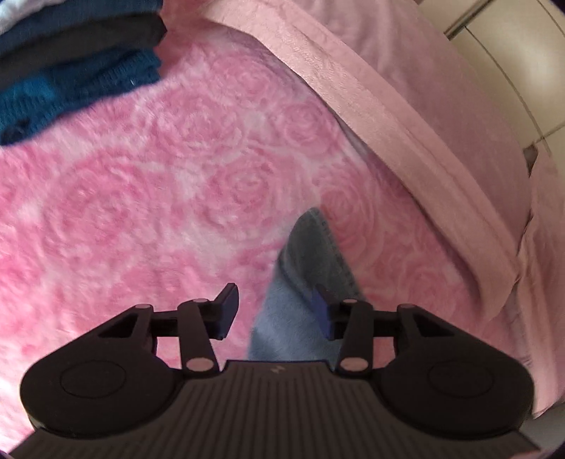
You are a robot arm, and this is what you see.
Operator: is the camera less than 70 centimeters away from the pale pink sheet located at (405,117)
Answer yes or no.
Robot: yes
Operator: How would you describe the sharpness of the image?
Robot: The image is somewhat soft and lacks fine detail.
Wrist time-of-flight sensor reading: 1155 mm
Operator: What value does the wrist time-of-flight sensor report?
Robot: 1155 mm
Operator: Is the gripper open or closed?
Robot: Open
Operator: Depth of point (85,294) from the viewer? Measure in centimeters.
Robot: approx. 18.0 centimeters
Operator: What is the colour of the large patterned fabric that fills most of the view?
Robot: Pink
Operator: I'd like the distance from the camera to point (77,245). Measure in centimeters.
Robot: approx. 18.9 centimeters
Operator: Which of point (180,243) or point (329,225) is the shorter distance from the camera?
Robot: point (180,243)
